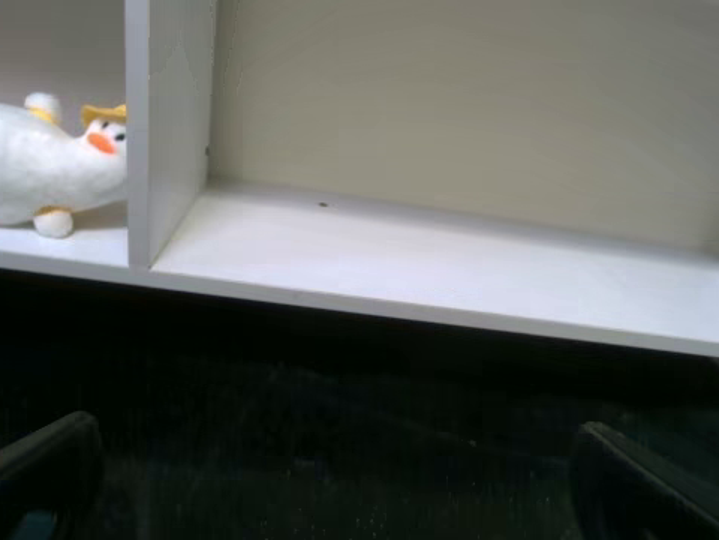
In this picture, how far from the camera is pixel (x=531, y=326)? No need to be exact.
332 mm
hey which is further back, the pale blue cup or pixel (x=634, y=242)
Pale blue cup not visible
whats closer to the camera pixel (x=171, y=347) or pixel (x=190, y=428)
Pixel (x=190, y=428)
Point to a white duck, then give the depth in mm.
(x=24, y=162), 281 mm
